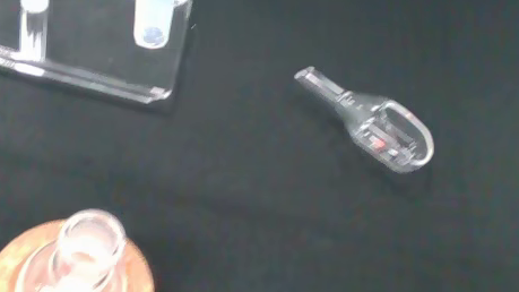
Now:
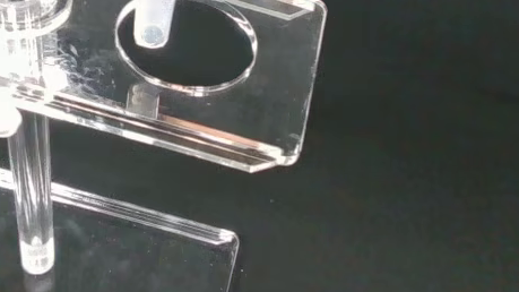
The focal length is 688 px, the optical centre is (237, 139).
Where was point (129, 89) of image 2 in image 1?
out of view
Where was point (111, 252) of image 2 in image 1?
[90, 5]
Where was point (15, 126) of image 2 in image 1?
out of view
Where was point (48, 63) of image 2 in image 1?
out of view
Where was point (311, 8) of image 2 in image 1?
out of view
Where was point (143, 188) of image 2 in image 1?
out of view
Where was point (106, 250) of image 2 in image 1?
[86, 3]
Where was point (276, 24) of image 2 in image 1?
out of view
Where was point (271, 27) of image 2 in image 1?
out of view
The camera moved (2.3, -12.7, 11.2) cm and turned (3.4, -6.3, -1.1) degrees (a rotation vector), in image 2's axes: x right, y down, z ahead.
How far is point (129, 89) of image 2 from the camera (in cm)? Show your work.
In image 1: out of view, so can't triangulate
Depth by eye ~ 20.7 cm
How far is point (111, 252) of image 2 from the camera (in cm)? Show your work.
In image 1: (90, 5)
Lens distortion: small
Without the rotation = (90, 5) rotated by (-3.4, 6.3, 1.1) degrees = (171, 47)
Disparity in y = 47 - 252 = -205 px
Pixels from centre = 47 - 139 = -92 px
Depth = (focal length * move down - pixels from centre * move ahead) / disparity = (688 * (-12.7) - (-92) * 11.2) / (-205) = (-8737.6 - (-1030.4)) / (-205) = -7707.2 / (-205) = 37.6 cm
